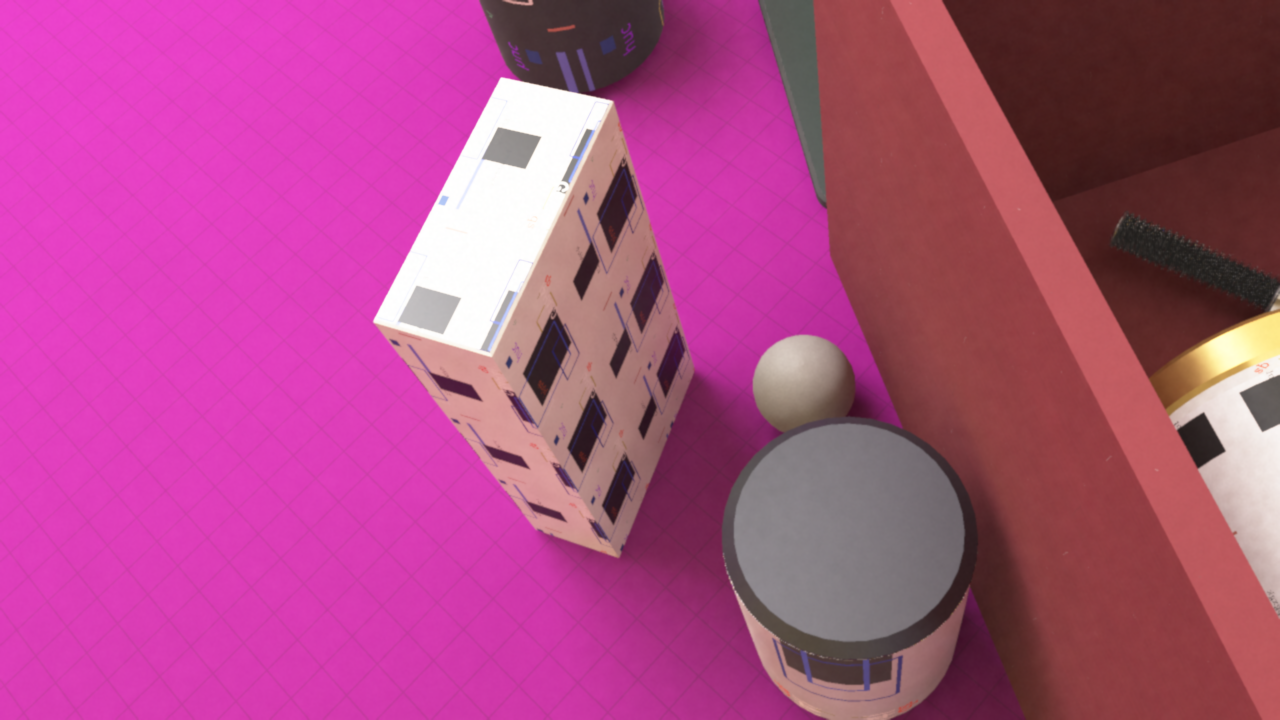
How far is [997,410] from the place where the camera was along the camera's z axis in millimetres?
318

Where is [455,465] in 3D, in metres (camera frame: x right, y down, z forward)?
(-0.077, 0.044, 0.503)

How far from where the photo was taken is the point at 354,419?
521 millimetres

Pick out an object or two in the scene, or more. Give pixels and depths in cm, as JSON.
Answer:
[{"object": "box", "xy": [547, 314], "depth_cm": 34.2}, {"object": "ball", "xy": [803, 382], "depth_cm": 45.0}]

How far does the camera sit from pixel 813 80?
0.55 m

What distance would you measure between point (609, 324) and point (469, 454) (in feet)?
0.45

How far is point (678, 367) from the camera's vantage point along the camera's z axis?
0.48m

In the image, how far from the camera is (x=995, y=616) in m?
0.41

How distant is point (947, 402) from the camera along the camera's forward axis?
0.38 m

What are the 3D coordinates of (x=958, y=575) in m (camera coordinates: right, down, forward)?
(0.089, 0.061, 0.337)

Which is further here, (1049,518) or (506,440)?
(506,440)

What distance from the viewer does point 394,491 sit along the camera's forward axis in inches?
19.78

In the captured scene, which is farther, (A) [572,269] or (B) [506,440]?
(B) [506,440]

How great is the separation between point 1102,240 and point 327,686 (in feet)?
1.18

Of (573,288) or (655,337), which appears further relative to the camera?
(655,337)

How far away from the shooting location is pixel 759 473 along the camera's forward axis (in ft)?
1.18

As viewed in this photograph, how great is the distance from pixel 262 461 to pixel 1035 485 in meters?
0.34

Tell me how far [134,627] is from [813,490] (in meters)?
0.30
